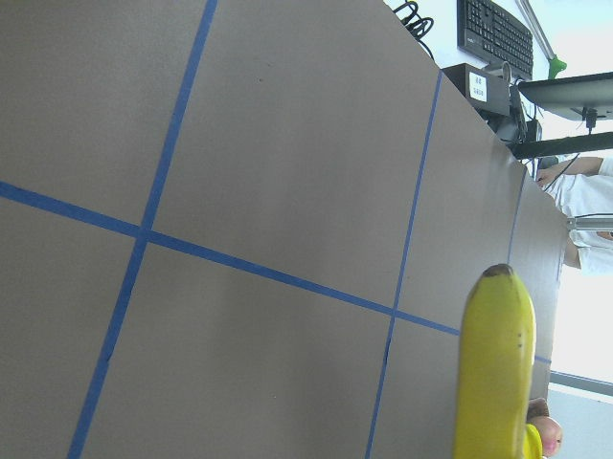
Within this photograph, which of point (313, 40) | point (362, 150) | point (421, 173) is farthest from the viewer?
point (421, 173)

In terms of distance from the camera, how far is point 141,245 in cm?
36.7

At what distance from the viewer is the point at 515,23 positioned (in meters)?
1.180

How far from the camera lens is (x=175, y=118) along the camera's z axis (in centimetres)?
38.6

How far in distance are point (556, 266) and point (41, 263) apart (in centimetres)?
120.2

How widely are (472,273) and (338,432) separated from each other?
41.1cm

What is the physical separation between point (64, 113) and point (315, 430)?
423 millimetres

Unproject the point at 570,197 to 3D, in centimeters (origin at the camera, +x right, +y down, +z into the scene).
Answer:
(120.0, -15.5, 201.9)

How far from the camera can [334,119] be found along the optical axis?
21.00 inches

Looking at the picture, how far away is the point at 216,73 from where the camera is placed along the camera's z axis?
415mm

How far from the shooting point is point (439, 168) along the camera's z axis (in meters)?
0.715

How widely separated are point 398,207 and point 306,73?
0.239 metres

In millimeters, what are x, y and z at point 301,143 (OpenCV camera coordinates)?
(-6, -98, 495)

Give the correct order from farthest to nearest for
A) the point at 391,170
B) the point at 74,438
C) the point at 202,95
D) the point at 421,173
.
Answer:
the point at 421,173
the point at 391,170
the point at 202,95
the point at 74,438

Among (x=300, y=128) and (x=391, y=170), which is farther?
(x=391, y=170)

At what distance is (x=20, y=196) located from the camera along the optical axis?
305mm

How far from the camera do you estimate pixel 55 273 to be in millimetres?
321

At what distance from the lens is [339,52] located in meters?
0.537

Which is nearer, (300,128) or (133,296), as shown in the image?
(133,296)

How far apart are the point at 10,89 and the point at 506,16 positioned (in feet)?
3.893

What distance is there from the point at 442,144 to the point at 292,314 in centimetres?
40.5

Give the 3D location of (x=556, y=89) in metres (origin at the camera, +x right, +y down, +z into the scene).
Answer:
(0.497, -0.282, 0.880)

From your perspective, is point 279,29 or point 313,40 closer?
point 279,29
